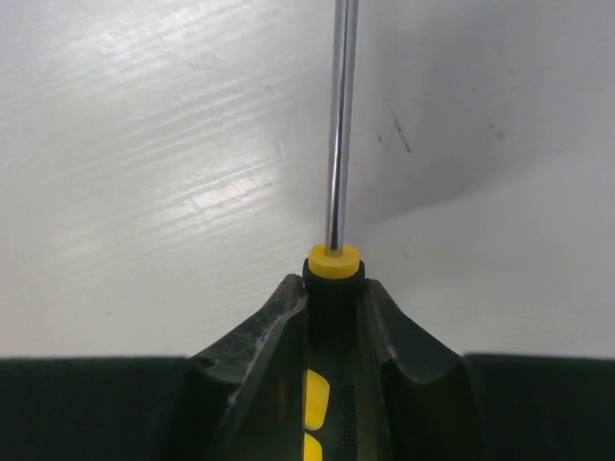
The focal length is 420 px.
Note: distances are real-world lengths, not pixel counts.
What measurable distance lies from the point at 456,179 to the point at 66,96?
14.7cm

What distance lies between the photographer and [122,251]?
18.7cm

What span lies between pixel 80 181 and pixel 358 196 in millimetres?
110

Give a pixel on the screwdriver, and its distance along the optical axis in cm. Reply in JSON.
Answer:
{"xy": [338, 144], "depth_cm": 15.1}

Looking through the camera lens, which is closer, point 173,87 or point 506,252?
point 173,87

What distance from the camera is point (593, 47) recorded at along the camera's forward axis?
13.4 centimetres

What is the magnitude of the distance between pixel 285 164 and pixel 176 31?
5.8cm

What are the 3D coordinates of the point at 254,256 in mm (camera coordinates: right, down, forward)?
(-23, 12, 186)

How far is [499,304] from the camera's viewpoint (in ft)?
0.645

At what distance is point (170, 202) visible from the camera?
173 mm

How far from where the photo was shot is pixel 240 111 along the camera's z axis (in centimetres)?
15.2

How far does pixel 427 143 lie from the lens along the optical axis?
15.5 cm

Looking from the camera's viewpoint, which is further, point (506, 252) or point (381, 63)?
point (506, 252)

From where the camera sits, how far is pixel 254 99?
149 millimetres

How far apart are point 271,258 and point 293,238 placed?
1.5cm

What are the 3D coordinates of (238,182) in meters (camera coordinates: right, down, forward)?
(-0.027, -0.019, 0.167)

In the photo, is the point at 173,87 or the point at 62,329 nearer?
the point at 173,87

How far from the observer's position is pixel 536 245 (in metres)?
0.177
